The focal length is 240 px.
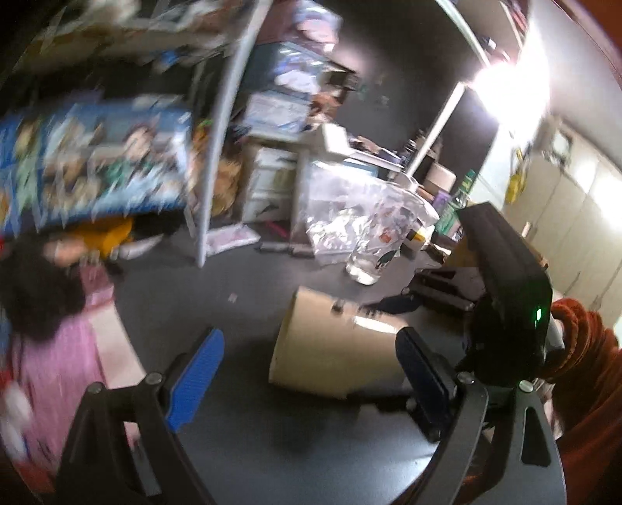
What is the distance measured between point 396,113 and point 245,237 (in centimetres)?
57.8

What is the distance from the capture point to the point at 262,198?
14.29 inches

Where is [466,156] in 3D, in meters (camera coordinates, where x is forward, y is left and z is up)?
(0.604, -0.518, 0.349)

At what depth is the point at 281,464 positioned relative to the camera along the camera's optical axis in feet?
0.427

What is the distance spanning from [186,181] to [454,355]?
0.413 metres

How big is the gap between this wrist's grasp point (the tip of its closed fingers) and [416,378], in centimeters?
6.6

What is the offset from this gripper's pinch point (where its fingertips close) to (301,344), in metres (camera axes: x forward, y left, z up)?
(0.016, 0.005, -0.018)

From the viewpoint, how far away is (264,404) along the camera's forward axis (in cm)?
16.9

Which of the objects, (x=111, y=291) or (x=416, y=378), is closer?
(x=416, y=378)

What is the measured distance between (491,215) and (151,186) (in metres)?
0.285

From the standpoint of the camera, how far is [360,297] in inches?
12.71

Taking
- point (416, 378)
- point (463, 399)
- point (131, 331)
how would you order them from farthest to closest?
1. point (131, 331)
2. point (416, 378)
3. point (463, 399)

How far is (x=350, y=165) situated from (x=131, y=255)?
365 millimetres

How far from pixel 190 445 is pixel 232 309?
0.475ft

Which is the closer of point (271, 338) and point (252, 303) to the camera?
point (271, 338)

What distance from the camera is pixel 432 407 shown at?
70 millimetres

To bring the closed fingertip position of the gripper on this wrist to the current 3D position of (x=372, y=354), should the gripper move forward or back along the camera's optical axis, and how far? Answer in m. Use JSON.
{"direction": "forward", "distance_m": 0.020}

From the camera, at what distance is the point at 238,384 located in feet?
0.576

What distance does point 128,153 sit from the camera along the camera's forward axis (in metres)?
0.165

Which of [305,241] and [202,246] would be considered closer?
[202,246]

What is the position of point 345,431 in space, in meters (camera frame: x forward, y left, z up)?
(0.168, -0.031, -0.147)

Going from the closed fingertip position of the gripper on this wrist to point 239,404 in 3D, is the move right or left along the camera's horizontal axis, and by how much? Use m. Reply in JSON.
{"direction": "left", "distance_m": 0.056}

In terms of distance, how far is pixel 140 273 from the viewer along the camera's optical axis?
22.1 cm

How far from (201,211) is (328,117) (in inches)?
11.47

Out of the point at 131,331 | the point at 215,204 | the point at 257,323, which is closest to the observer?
the point at 131,331

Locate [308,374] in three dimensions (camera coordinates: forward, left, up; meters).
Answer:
(0.149, 0.001, -0.076)

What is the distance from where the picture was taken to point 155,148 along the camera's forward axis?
186mm
